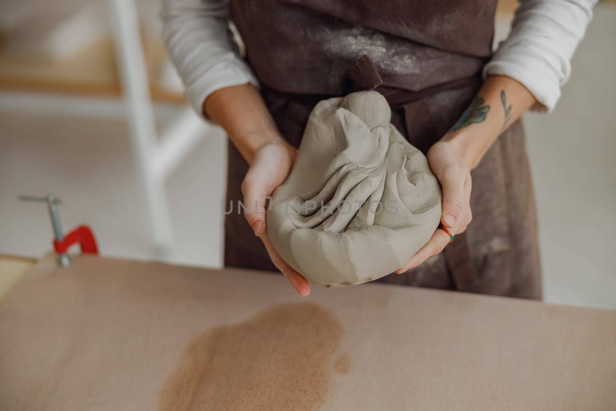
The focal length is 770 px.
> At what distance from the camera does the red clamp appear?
About 1.023 metres
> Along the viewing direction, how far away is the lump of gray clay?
About 0.828 metres
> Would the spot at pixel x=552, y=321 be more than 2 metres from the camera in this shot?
No
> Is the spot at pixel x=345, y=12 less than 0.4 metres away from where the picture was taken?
No
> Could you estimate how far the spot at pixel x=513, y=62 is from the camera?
About 0.913 metres
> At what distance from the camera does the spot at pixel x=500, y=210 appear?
About 0.980 metres
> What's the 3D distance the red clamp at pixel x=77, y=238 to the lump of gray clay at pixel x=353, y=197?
About 0.408 metres
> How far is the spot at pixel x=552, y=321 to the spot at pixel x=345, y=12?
About 0.425 metres
